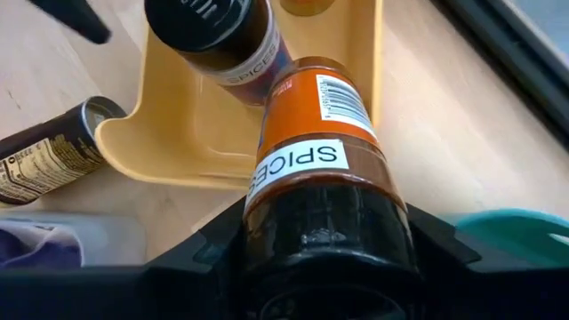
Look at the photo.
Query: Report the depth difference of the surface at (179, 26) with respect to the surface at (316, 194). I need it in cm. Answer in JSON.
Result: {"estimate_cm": 4.7}
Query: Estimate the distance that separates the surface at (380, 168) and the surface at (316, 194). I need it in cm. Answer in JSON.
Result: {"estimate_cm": 2.2}
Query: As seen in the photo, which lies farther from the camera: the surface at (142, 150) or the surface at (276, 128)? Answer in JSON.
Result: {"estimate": "surface at (142, 150)"}
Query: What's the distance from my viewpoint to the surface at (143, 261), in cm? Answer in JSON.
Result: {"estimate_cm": 22.8}
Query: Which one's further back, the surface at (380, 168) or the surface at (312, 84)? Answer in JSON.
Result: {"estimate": "surface at (312, 84)"}
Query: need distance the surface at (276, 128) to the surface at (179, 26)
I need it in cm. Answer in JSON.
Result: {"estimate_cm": 6.1}
